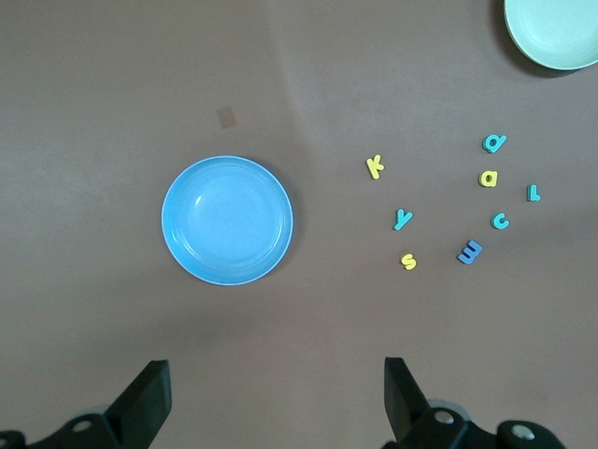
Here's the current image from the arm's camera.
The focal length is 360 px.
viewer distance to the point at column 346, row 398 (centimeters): 62
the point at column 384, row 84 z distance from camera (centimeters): 55
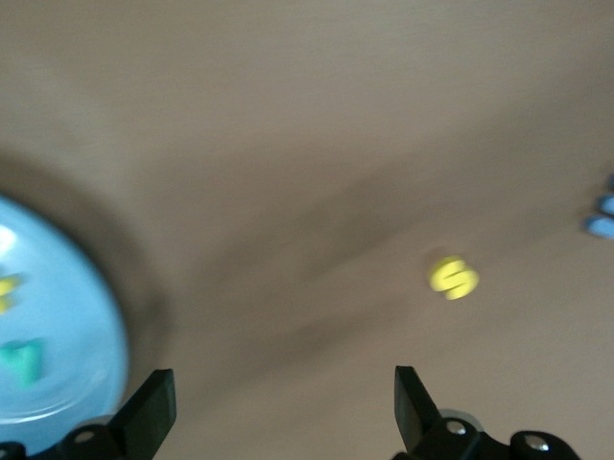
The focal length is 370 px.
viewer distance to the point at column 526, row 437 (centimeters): 10
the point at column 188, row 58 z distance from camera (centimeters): 18
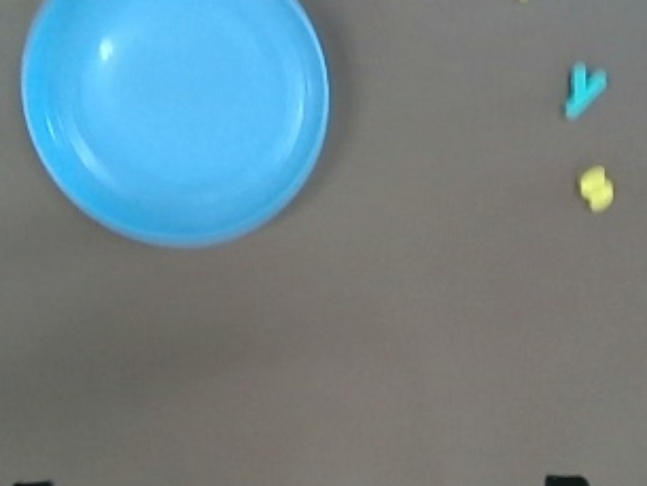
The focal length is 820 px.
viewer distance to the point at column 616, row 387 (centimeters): 61
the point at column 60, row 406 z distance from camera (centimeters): 62
